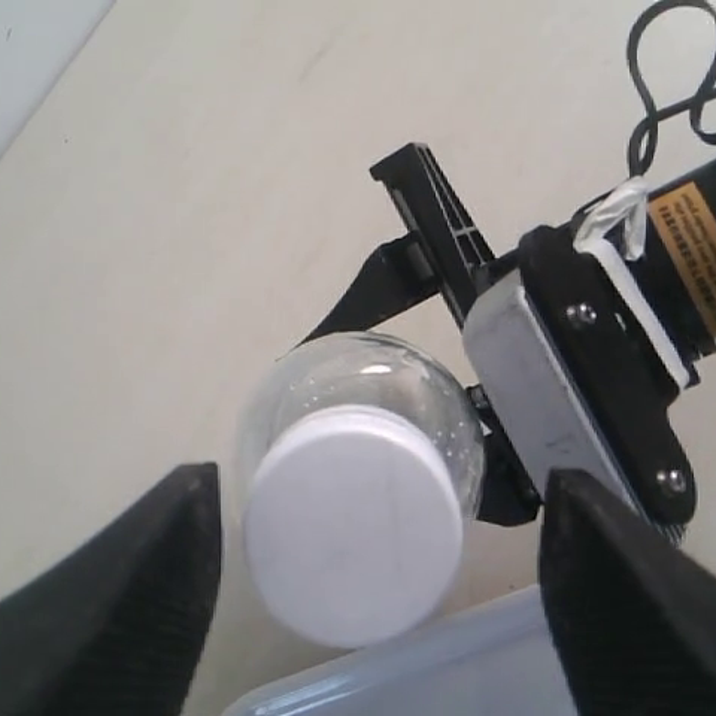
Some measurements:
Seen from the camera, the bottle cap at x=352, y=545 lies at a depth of 12.6 cm.
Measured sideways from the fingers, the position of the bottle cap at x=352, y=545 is 0.6 cm to the left.
